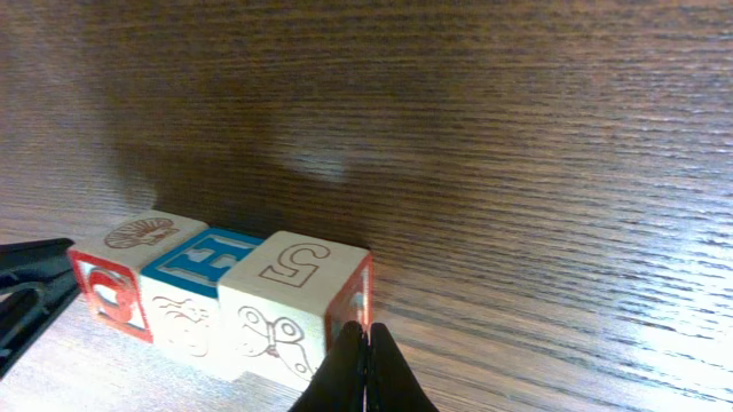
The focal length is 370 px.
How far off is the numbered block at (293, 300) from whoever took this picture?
87 mm
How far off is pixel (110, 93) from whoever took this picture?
124 mm
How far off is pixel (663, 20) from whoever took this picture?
64 mm
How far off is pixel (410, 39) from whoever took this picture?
82 mm
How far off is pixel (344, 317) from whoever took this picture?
96 mm
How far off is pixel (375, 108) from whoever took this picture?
91 mm
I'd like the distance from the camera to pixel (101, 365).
215 mm
